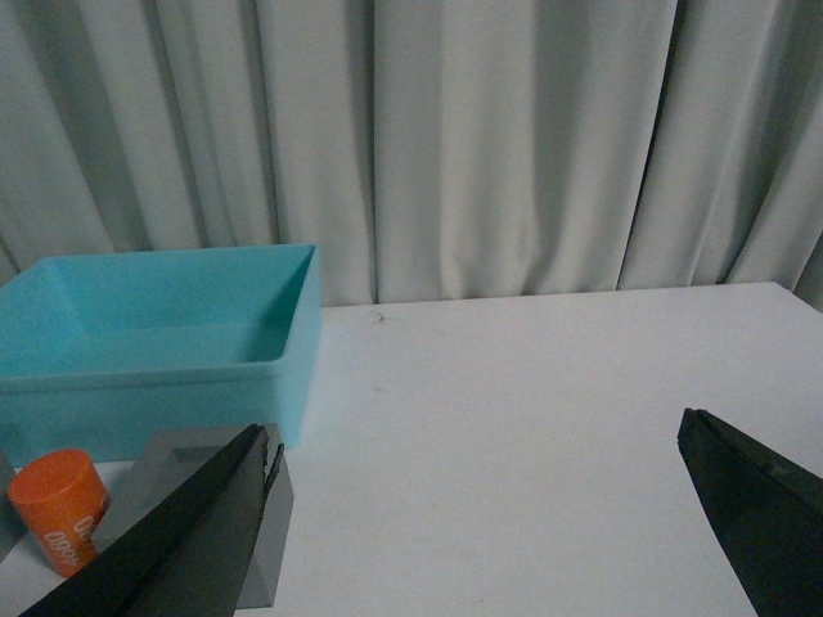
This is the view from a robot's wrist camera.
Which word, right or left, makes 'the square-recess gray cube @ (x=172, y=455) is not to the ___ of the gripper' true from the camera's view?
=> right
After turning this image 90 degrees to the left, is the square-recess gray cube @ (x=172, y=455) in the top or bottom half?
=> bottom
